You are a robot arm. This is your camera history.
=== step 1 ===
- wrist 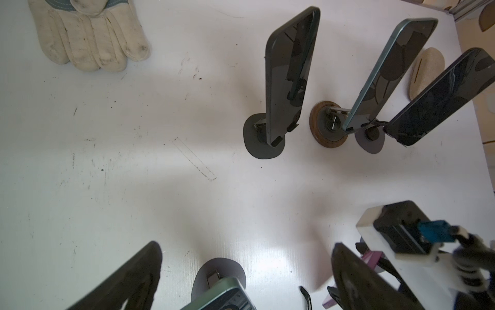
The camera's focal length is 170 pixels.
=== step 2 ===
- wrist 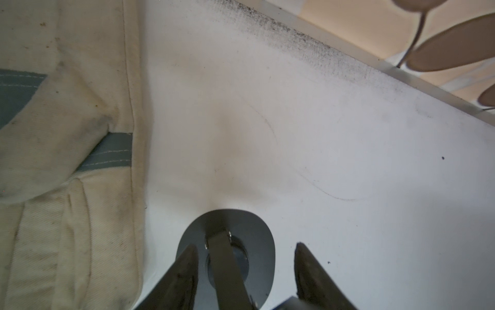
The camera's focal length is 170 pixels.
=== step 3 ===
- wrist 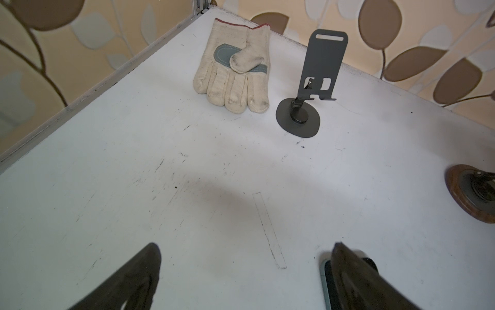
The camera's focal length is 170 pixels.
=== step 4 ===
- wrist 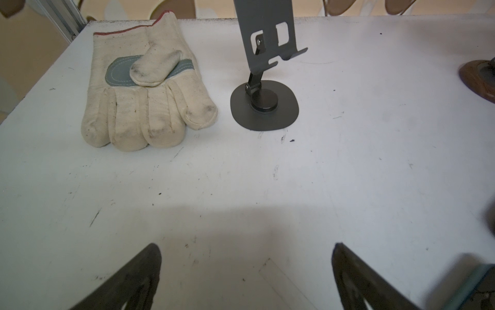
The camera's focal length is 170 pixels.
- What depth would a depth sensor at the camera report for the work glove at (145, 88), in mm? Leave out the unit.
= 203
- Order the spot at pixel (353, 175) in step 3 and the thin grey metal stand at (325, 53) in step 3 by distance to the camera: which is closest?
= thin grey metal stand at (325, 53) in step 3
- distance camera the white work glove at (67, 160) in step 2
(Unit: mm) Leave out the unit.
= 111
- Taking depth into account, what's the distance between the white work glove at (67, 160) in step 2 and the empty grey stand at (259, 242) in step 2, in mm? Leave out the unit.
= 147
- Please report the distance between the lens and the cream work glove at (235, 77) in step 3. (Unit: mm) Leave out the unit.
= 314
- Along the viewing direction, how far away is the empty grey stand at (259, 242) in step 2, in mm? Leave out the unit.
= 146
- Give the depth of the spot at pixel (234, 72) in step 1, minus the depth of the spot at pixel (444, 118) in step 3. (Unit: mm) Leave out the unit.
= -56
